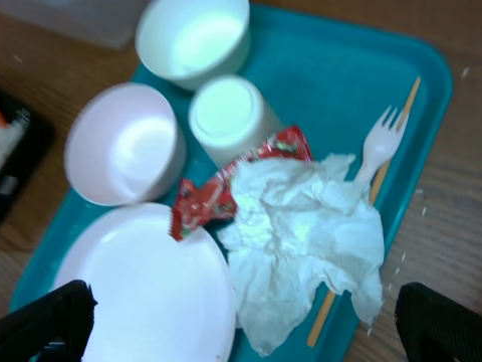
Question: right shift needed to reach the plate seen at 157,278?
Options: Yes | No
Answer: No

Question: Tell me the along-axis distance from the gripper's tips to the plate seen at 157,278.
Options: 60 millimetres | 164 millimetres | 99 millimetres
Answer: 164 millimetres

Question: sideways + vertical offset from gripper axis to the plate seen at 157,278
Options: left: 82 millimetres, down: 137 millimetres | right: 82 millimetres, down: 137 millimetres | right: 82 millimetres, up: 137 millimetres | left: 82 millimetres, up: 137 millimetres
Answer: left: 82 millimetres, down: 137 millimetres

